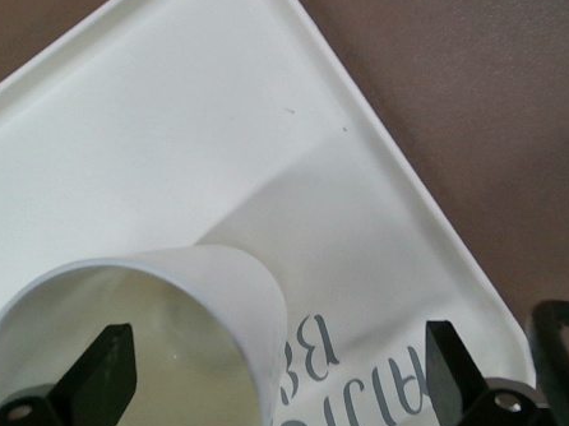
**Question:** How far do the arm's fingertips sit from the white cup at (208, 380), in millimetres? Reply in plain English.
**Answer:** Looks like 50 mm.

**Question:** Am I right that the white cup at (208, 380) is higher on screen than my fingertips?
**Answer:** No.

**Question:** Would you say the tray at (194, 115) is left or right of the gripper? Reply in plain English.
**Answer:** Left, that's it.

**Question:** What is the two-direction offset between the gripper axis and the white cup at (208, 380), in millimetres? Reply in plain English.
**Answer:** It's 29 mm to the left and 33 mm down.

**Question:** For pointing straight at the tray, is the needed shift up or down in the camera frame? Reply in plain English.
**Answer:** In the picture, up.

